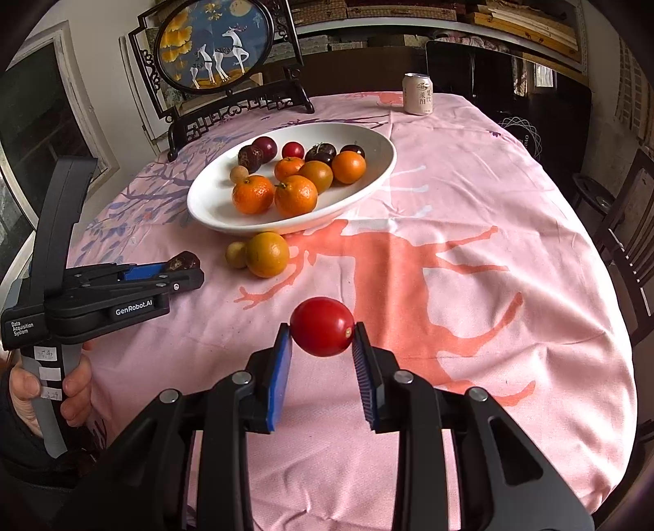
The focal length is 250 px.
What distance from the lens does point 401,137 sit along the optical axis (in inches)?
13.43

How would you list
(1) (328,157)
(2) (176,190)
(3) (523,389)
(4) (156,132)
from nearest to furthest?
(3) (523,389)
(1) (328,157)
(2) (176,190)
(4) (156,132)

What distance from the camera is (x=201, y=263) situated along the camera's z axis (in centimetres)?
23.5

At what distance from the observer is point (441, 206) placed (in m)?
0.227

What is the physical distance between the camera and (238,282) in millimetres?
210

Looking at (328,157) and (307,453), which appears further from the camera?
(328,157)

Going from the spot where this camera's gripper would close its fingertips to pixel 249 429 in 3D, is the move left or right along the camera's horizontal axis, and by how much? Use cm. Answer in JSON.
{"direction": "left", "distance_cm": 2.4}

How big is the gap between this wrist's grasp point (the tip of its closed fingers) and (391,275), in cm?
8.2

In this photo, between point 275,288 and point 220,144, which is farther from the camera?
point 220,144

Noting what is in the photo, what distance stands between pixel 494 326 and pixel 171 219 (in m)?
0.386

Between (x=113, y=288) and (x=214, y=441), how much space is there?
4.46 inches

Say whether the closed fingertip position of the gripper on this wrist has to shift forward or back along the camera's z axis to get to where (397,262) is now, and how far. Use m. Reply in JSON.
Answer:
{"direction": "forward", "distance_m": 0.064}

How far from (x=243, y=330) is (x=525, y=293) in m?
0.216

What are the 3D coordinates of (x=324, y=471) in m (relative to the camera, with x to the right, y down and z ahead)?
(0.001, 0.109, 0.101)

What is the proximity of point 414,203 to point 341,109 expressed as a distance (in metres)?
0.402

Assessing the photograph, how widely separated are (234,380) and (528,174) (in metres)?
0.380

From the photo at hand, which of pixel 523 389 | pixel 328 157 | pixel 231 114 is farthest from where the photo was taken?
pixel 231 114

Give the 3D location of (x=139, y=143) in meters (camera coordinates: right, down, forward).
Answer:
(-1.115, -0.748, 1.087)

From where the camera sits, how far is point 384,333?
15.8 cm

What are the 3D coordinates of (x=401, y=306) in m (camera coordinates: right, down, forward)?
(0.054, 0.028, 0.168)

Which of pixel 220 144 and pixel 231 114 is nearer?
pixel 220 144

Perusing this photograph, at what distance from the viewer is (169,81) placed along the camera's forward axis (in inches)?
16.13

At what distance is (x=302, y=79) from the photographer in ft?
3.351

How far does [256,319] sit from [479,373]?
0.527 feet

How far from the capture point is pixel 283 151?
309mm

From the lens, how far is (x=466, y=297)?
6.31 inches

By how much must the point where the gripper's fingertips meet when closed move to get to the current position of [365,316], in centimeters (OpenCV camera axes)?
(2.8, -0.2, 4.0)
